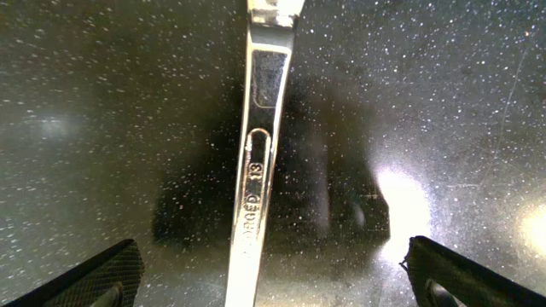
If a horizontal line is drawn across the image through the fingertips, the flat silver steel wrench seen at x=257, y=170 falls above it.
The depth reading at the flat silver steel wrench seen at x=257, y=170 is 10 centimeters.
